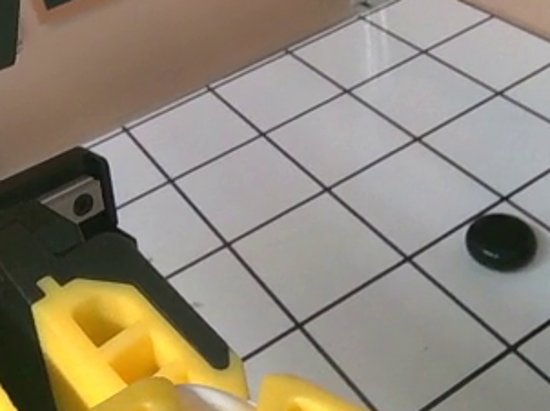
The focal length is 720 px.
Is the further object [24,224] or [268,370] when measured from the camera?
[268,370]

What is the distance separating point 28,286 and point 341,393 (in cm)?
37.0

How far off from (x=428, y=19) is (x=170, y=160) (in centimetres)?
33.7

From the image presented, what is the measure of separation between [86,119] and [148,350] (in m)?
0.667

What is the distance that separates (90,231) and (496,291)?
1.326 feet

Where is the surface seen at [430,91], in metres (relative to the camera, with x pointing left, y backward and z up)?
(-0.148, -0.700, 0.110)

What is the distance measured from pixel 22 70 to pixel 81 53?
62mm

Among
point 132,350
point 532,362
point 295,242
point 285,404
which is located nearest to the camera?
point 285,404

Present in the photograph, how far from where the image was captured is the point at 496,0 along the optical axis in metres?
0.774

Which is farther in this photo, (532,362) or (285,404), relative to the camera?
(532,362)

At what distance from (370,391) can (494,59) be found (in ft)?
1.298

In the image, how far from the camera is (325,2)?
0.887m

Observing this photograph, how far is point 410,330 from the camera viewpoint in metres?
0.511

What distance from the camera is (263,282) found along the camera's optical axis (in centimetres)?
55.5

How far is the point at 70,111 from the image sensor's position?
2.463 ft

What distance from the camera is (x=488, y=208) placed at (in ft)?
1.921

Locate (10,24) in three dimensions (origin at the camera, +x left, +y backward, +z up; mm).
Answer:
(51, -132, 35)

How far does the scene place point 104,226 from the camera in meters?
0.184

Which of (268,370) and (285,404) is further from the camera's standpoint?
(268,370)

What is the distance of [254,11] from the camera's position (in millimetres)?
831

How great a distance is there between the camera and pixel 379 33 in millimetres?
786

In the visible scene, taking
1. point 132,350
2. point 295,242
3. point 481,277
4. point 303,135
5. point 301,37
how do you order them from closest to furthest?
point 132,350, point 481,277, point 295,242, point 303,135, point 301,37

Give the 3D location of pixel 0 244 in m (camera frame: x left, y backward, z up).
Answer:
(0.057, -0.145, -0.008)
